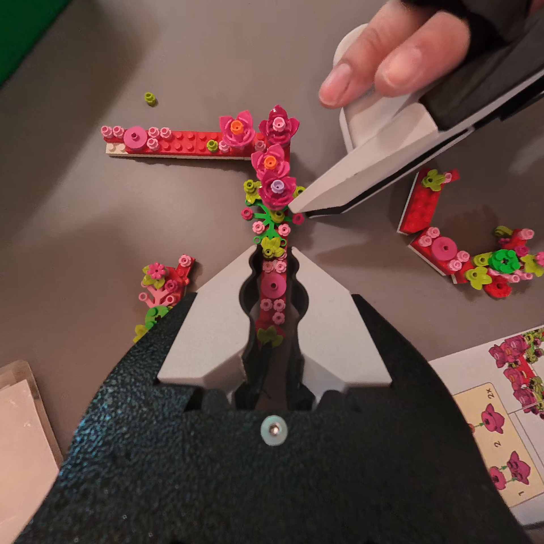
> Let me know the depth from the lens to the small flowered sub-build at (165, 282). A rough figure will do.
That's 6 inches.
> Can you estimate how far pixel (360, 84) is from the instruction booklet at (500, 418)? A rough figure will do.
About 8 inches.
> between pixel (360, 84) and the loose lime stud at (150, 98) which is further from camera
The loose lime stud at (150, 98).
